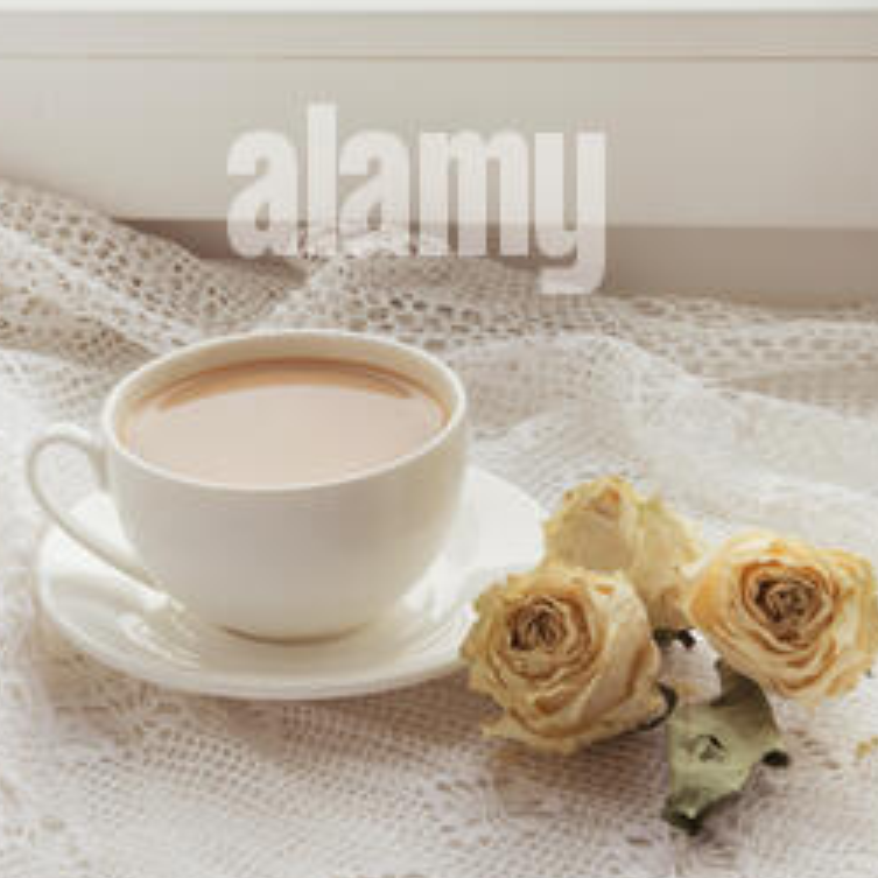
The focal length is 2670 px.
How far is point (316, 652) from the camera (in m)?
0.77
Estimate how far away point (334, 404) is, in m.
0.80
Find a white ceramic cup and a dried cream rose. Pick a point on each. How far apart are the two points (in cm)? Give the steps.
White ceramic cup: pixel (274, 526), depth ≈ 73.2 cm
Dried cream rose: pixel (564, 659), depth ≈ 73.4 cm
Offset across the image ≈ 8.8 cm
Depth offset = 73.4 − 73.2 = 0.2 cm
Straight-line distance = √(offset across the image² + depth offset²) = √(8.8² + 0.2²) = 8.8 cm
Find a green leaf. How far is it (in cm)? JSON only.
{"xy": [718, 750], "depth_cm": 74.0}
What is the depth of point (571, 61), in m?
0.98
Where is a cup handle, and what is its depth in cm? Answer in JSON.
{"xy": [71, 515], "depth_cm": 79.8}
